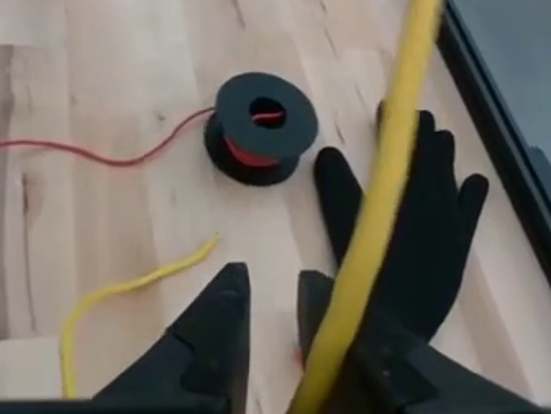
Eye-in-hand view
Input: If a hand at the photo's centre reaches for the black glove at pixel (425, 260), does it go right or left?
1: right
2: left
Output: 1: right
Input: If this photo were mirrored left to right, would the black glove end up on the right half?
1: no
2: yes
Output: 1: no
